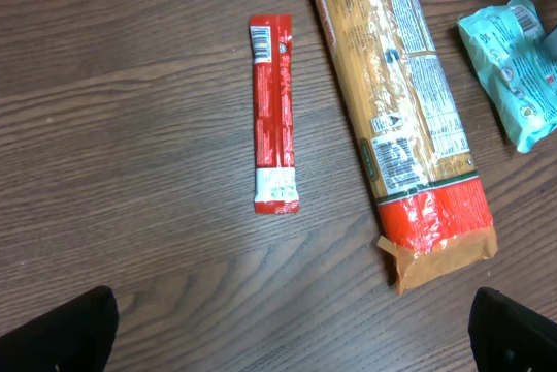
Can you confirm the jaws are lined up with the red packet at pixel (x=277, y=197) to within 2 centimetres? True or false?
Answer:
false
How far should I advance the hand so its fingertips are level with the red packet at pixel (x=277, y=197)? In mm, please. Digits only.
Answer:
150
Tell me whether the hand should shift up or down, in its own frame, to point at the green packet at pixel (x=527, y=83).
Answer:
up
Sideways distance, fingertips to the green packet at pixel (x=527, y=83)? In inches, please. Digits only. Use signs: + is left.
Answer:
-7.7
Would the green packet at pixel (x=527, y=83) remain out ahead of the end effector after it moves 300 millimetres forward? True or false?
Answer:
false
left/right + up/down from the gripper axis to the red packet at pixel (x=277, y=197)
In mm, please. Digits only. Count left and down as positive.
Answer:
8, 45
